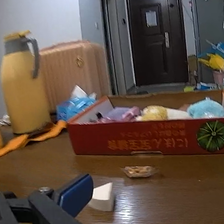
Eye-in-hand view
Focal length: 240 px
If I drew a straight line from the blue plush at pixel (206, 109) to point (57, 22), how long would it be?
Roughly 9.8 ft

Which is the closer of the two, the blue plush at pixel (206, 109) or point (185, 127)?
Point (185, 127)

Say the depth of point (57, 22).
Roughly 9.9 ft

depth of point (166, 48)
Roughly 15.7 ft

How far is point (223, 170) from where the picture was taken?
Roughly 1.1 ft

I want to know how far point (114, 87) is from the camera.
Roughly 13.8 ft

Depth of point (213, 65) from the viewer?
Roughly 8.7 ft

